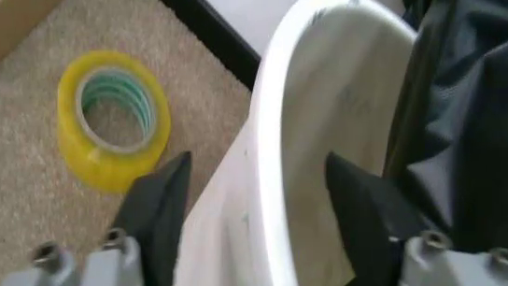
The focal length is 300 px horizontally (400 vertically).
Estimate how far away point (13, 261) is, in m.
0.293
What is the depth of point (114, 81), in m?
0.382
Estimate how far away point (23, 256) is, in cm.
29.7
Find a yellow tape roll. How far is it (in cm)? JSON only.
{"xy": [102, 73], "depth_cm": 36.7}
